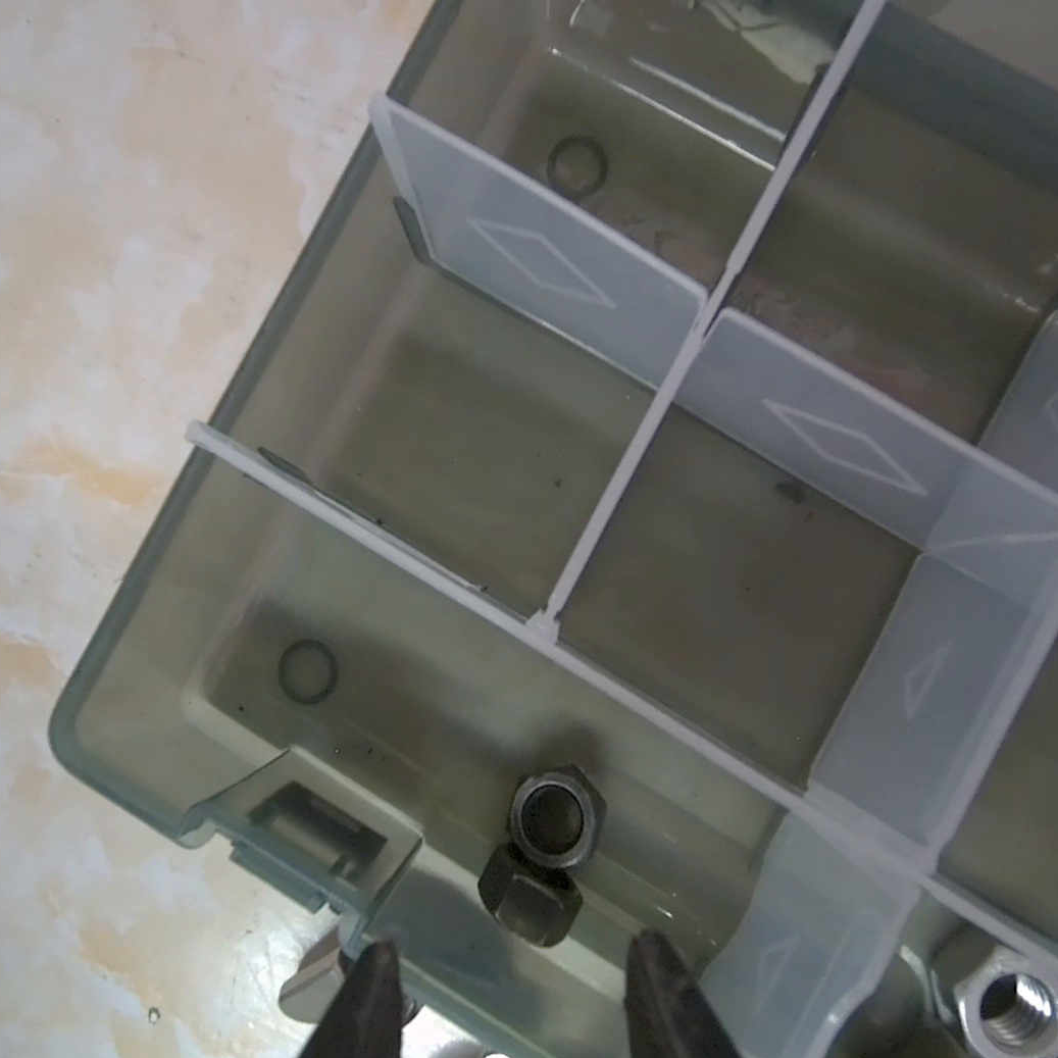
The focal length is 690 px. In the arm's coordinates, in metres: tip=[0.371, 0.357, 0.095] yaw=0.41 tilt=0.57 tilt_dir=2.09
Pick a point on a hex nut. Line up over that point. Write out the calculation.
Hex nut: pixel (556, 813)
Spot straight below the gripper: (543, 863)
Gap right in the picture ≈ 0.003 m
Gap up in the picture ≈ 0.010 m
Picture right, in the arm's axes = (cos(yaw), sin(yaw)) = (cos(0.41), sin(0.41)) = (0.917, 0.399)
Picture up, in the arm's axes = (-sin(yaw), cos(yaw)) = (-0.399, 0.917)
Move = gap right × picture right + gap up × picture up = 0.003 × (0.917, 0.399) + 0.010 × (-0.399, 0.917) = (-0.001, 0.010) m
Goal = tip + move = (0.371, 0.357) + (-0.001, 0.010) = (0.370, 0.367) m
Length of the move = √((-0.001)² + 0.010²) = 0.010 m
Already lined up (within 0.02 m)? 0.010 < 0.02, so yes
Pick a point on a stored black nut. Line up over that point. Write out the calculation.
Stored black nut: pixel (530, 895)
Spot straight below the gripper: (543, 863)
Gap right in the picture ≈ -0.002 m
Gap up in the picture ≈ -0.006 m
Picture right, in the arm's axes = (cos(yaw), sin(yaw)) = (cos(0.41), sin(0.41)) = (0.917, 0.399)
Picture up, in the arm's axes = (-sin(yaw), cos(yaw)) = (-0.399, 0.917)
Move = gap right × picture right + gap up × picture up = -0.002 × (0.917, 0.399) + (-0.006) × (-0.399, 0.917) = (0.001, -0.006) m
Goal = tip + move = (0.371, 0.357) + (0.001, -0.006) = (0.372, 0.351) m
Length of the move = √(0.001² + (-0.006)²) = 0.006 m
Already lined up (within 0.02 m)? 0.006 < 0.02, so yes
